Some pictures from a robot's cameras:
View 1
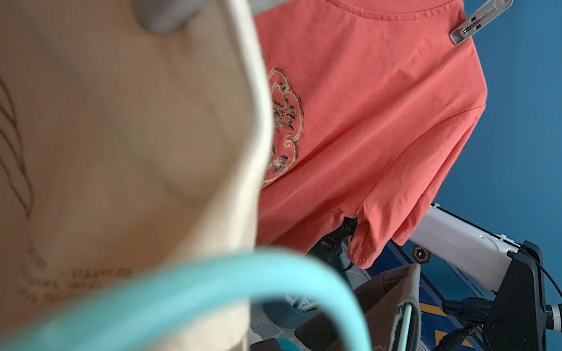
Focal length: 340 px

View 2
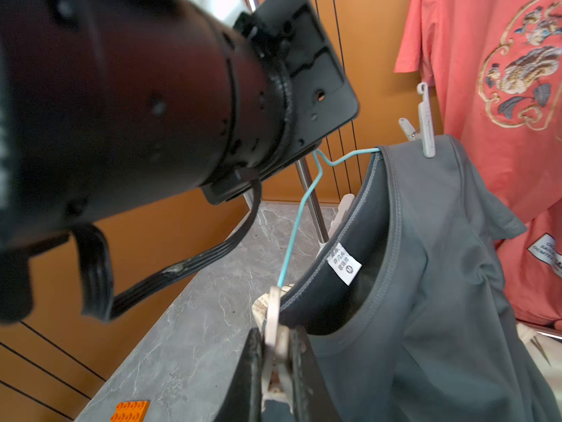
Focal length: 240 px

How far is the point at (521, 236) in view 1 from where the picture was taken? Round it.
0.61 m.
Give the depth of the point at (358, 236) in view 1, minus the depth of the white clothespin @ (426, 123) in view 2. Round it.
0.12 m.
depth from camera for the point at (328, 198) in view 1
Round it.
0.39 m.
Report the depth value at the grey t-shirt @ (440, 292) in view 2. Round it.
0.24 m.
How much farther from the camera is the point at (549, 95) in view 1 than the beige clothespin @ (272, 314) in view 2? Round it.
0.45 m.
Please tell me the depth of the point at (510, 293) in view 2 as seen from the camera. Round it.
0.35 m.
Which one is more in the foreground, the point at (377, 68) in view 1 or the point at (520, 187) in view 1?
The point at (377, 68) in view 1.
